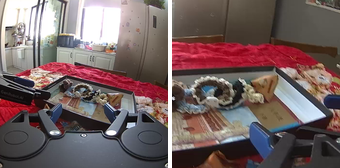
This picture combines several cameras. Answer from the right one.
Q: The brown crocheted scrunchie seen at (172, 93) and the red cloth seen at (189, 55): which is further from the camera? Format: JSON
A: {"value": "red cloth"}
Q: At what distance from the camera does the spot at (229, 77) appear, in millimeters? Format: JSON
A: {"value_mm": 419}
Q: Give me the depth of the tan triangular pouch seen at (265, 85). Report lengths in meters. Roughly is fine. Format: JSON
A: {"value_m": 0.38}
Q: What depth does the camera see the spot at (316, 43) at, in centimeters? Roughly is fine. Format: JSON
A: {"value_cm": 133}
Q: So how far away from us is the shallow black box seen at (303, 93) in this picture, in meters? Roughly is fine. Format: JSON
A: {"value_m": 0.40}
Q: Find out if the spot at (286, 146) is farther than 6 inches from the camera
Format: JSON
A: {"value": false}
